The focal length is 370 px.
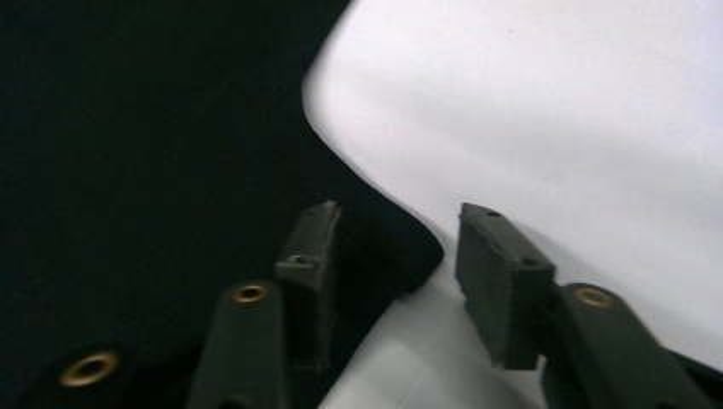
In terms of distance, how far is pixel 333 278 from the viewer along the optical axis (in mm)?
88

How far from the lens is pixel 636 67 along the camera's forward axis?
0.422ft

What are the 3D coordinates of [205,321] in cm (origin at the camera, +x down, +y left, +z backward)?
(3.1, 4.1, -9.8)

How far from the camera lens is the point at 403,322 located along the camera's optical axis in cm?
10.8

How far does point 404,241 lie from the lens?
0.325ft

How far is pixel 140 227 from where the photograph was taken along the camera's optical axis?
136 millimetres

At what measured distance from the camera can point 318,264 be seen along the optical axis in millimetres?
71

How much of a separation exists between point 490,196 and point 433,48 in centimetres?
7.0

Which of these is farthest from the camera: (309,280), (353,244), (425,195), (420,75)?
(420,75)

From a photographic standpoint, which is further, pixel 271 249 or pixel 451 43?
pixel 451 43

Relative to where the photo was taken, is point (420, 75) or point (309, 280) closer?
point (309, 280)

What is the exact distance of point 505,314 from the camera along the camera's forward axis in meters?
0.070

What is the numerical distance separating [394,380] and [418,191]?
0.058 metres

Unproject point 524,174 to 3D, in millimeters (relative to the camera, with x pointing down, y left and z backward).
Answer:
(-10, -53, -119)

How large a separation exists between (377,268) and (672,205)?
0.088 meters

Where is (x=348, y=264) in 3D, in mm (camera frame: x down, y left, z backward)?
(16, 3, -97)

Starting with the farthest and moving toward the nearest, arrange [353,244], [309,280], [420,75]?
1. [420,75]
2. [353,244]
3. [309,280]

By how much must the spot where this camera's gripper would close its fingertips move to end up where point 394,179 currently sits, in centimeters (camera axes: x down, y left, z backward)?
(-1.5, -0.3, -1.5)

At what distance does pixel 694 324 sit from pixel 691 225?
28 millimetres

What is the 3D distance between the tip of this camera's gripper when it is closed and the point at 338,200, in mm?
18

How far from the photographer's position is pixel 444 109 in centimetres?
13.6

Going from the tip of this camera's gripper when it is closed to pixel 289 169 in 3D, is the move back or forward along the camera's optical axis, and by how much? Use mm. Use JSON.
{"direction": "forward", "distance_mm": 21}

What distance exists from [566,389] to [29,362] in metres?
0.152

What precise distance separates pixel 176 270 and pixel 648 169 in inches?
6.13

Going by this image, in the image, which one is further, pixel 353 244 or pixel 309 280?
pixel 353 244

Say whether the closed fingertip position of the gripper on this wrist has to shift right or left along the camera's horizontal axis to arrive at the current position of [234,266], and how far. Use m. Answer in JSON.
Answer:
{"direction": "left", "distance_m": 0.047}

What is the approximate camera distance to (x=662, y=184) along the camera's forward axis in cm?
11.0
